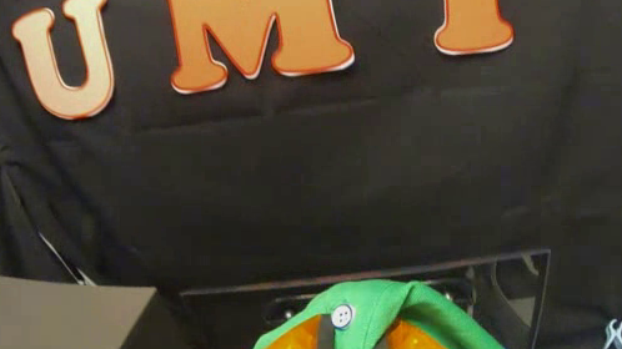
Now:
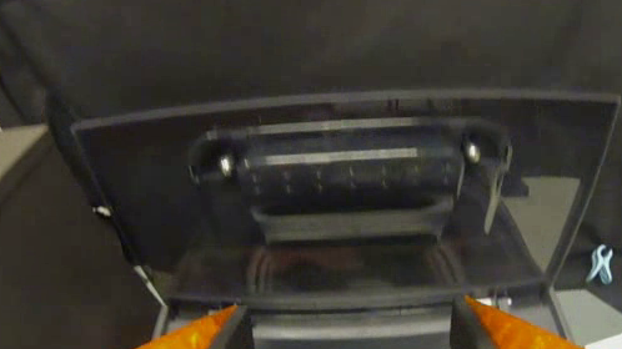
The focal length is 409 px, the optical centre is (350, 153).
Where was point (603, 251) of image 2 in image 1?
[615, 324]
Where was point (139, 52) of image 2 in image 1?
[185, 197]
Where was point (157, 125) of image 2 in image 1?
[243, 294]
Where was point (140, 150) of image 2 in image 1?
[230, 308]
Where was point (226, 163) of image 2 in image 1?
[290, 316]
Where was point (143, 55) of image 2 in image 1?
[189, 199]
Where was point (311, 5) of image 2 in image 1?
[330, 157]
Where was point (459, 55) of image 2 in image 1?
[458, 186]
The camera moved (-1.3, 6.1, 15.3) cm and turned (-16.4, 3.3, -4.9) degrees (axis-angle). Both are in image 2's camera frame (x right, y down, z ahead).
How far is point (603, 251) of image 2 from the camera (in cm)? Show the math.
In image 1: (615, 324)
Lens distortion: too large to triangulate
Estimated depth ≈ 105.6 cm
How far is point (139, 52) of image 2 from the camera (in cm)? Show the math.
In image 1: (185, 197)
Lens distortion: too large to triangulate
Estimated depth ≈ 74.1 cm
